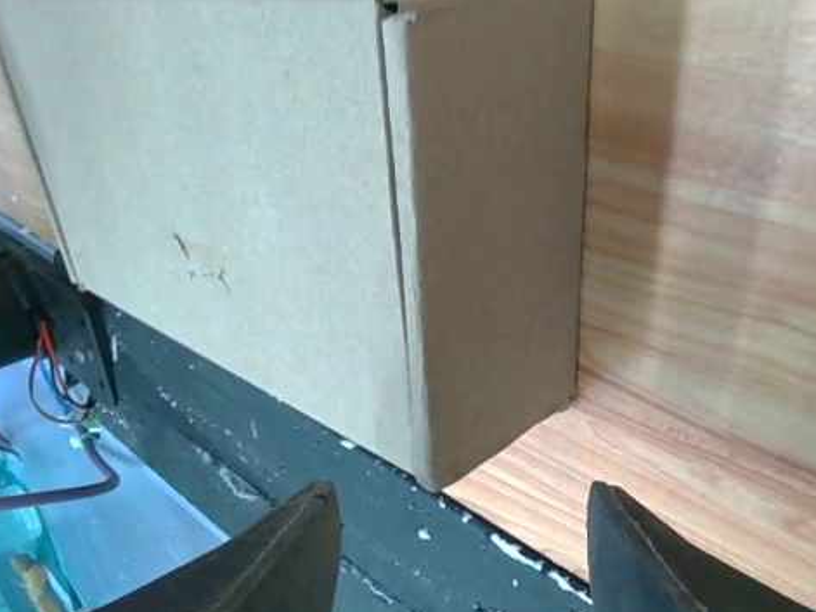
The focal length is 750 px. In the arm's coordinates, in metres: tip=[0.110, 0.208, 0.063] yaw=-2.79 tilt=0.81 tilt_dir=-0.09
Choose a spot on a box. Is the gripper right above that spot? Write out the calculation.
Box: at (314, 151)
Spot straight below the gripper: (593, 395)
Offset right in the image ≈ -0.030 m
Offset up in the image ≈ 0.063 m
Image right, in the arm's axes = (cos(yaw), sin(yaw)) = (cos(-2.79), sin(-2.79)) = (-0.939, -0.344)
Image up, in the arm's axes = (-sin(yaw), cos(yaw)) = (0.344, -0.939)
Move = offset right · image right + offset up · image up = -0.030 · (-0.939, -0.344) + 0.063 · (0.344, -0.939) = (0.050, -0.049) m
Target = tip + move = (0.110, 0.208) + (0.050, -0.049) = (0.160, 0.159) m
Length of the move = √(0.050² + (-0.049)²) = 0.070 m
Lined up (within 0.02 m)? 0.070 ≥ 0.02, so no
